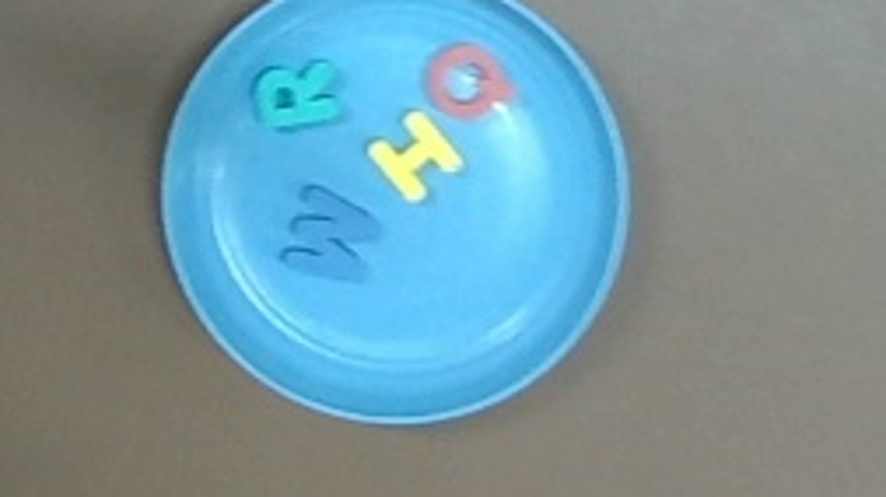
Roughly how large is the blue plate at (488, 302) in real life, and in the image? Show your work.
Physical size ≈ 19.8 cm
Edges: (231, 31), (557, 358)
Size in the image = √((557 − 231)² + (358 − 31)²) = 462 px
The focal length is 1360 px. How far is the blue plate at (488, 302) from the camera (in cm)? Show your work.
Distance from the camera = focal length × physical size ÷ size in the image = 1360 × 19.8 ÷ 462 = 58.3 cm
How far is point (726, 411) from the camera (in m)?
0.606
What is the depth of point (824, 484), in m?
0.608
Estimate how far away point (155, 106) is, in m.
0.599
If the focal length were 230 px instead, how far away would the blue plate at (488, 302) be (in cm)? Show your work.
Distance from the camera = focal length × physical size ÷ size in the image = 230 × 19.8 ÷ 462 = 9.9 cm
